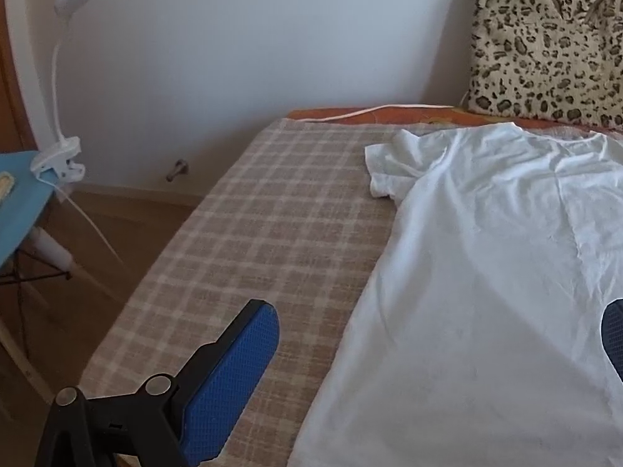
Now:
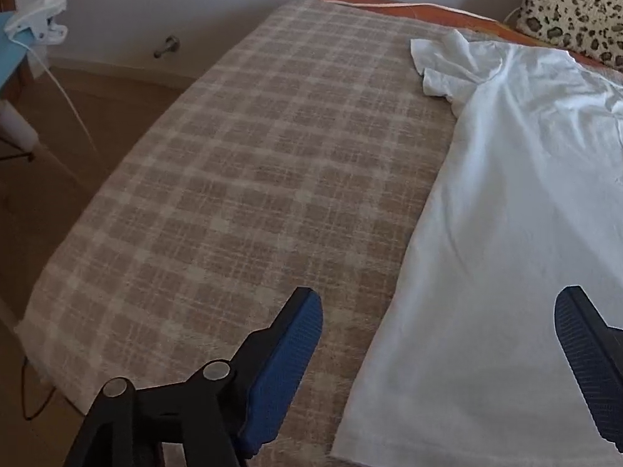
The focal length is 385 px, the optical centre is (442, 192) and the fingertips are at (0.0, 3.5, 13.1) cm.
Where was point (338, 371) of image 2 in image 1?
[294, 417]
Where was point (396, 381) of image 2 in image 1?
[333, 422]
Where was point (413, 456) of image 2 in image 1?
out of view
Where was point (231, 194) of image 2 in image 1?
[223, 299]
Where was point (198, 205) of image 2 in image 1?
[199, 309]
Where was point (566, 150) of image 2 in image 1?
[498, 221]
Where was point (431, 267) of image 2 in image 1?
[363, 339]
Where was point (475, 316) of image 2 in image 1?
[396, 373]
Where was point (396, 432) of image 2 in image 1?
[331, 459]
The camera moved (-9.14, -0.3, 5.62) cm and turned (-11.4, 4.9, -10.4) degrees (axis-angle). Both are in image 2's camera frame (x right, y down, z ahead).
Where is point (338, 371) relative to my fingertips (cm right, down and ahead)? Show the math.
In image 1: (294, 417)
Lens distortion: too large to triangulate
Depth by eye ≈ 17.8 cm
Right of the camera ≈ -5.4 cm
Down from the camera ≈ 9.2 cm
From the fingertips = (right, down, depth) − fingertips = (-5.4, 9.2, 17.8) − (0.0, 3.5, 13.1) = (-5.4, 5.7, 4.7) cm
Would the fingertips close on that exact spot? no
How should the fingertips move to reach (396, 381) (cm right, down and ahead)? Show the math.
In image 1: (333, 422)
Lens distortion: too large to triangulate
Depth by eye ≈ 17.6 cm
Right of the camera ≈ -2.3 cm
Down from the camera ≈ 9.5 cm
From the fingertips = (right, down, depth) − fingertips = (-2.3, 9.5, 17.6) − (0.0, 3.5, 13.1) = (-2.3, 6.0, 4.5) cm
Would the fingertips close on that exact spot? no
